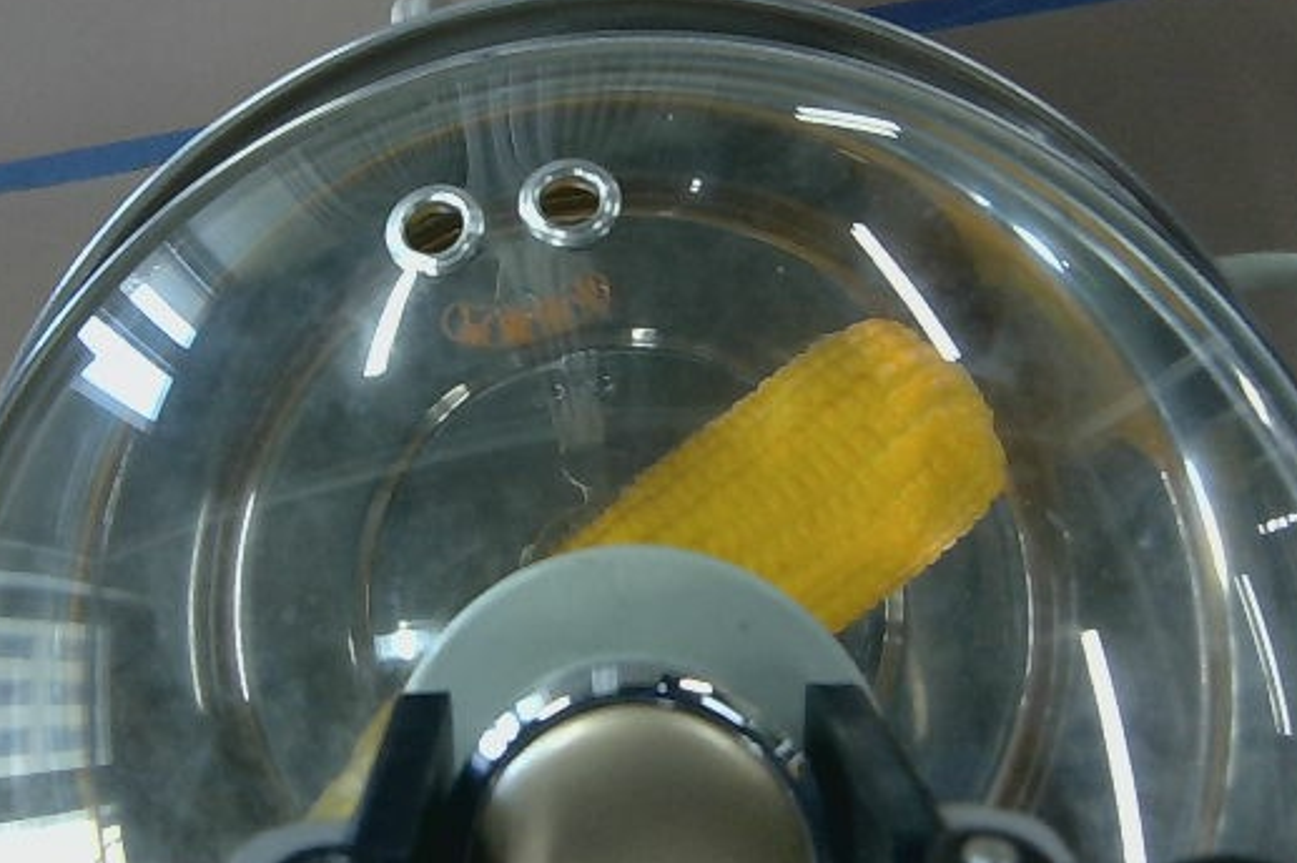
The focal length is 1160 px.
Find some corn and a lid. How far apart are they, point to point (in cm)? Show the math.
Corn: at (851, 467), depth ≈ 22.8 cm
Lid: at (126, 623), depth ≈ 22.2 cm
Difference across the image ≈ 14.3 cm
Depth difference = 22.8 - 22.2 = 0.6 cm
Distance = √(difference across the image² + depth difference²) = √(14.3² + 0.6²) = 14.3 cm
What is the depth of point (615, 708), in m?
0.134
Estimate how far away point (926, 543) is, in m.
0.232
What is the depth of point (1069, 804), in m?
0.235
